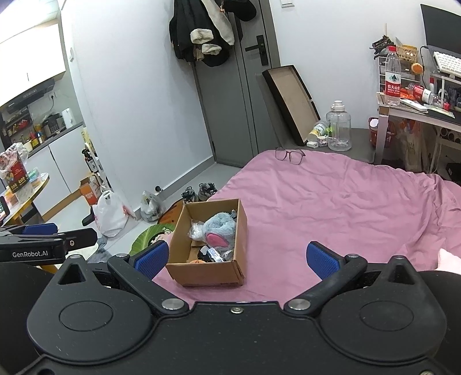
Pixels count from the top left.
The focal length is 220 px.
Input: Would you say the fluffy blue-grey paw plush is narrower than 13 cm?
A: Yes
B: No
Output: A
Input: Tell me the move, in the camera's own directions (left/right, up/down, forward/back), that brings the fluffy blue-grey paw plush at [219, 229] to where the cardboard box at [184, 249] is.
A: right 9.4 cm, down 6.2 cm and forward 5.2 cm
B: left 9.4 cm, down 6.2 cm and forward 5.2 cm
C: right 9.4 cm, up 6.2 cm and forward 5.2 cm
D: left 9.4 cm, up 6.2 cm and forward 5.2 cm
Output: B
